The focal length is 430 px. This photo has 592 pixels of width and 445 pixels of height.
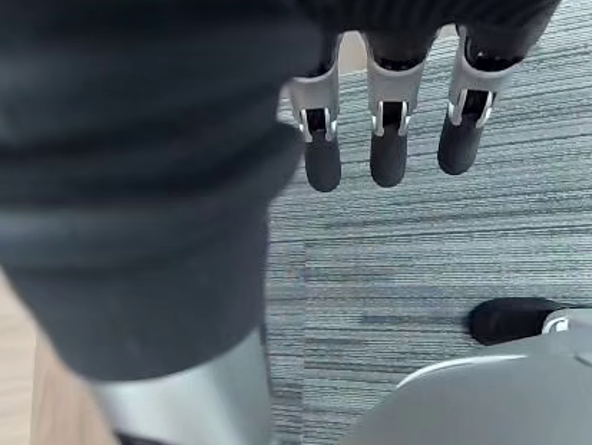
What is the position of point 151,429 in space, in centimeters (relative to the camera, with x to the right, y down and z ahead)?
(-2.2, 3.1, 6.3)

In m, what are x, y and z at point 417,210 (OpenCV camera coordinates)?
(0.173, -0.017, 0.609)

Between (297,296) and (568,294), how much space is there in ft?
1.233

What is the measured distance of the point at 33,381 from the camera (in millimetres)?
756

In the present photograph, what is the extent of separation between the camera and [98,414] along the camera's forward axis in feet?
2.273

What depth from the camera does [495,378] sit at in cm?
11.2

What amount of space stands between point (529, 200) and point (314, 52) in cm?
57.1

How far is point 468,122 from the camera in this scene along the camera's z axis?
0.165m

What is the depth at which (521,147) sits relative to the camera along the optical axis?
56.8 centimetres

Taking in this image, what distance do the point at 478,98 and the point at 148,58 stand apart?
0.129 metres

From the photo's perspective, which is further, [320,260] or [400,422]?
[320,260]

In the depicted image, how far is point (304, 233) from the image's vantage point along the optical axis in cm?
68.0

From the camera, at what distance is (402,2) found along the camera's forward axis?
7.6 centimetres

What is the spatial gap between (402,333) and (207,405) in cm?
56.1

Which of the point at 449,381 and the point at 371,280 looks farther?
the point at 371,280

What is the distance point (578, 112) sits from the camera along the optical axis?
547mm

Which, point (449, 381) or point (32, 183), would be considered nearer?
point (32, 183)

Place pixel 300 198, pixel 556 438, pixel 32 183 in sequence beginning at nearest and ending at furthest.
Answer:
pixel 32 183, pixel 556 438, pixel 300 198

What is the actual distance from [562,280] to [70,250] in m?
0.589

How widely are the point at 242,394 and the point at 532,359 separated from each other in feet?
0.330

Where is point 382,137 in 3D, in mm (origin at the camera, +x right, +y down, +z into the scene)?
(37, -36, 188)

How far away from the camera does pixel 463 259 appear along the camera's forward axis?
22.41 inches

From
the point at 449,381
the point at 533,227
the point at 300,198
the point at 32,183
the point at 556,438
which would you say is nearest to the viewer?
the point at 32,183
